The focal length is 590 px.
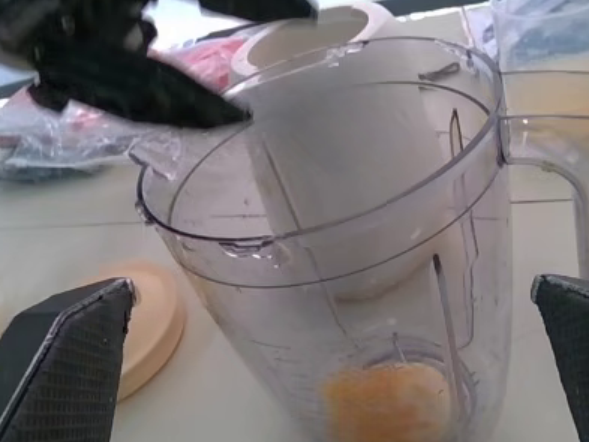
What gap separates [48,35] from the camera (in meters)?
0.203

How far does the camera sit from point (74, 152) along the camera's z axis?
63.9cm

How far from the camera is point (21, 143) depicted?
2.233 ft

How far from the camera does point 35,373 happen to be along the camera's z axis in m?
0.064

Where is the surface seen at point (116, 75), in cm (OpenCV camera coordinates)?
(-5.9, -4.8, 19.7)

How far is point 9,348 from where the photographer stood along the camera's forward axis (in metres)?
0.069

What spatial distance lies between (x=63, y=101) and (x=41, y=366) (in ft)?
0.557

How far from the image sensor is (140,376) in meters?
0.372

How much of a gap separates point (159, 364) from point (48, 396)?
33.1cm

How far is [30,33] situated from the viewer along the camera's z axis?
0.199m

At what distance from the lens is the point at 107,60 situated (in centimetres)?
19.9

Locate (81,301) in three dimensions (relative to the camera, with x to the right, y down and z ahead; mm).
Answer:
(-30, 12, 83)

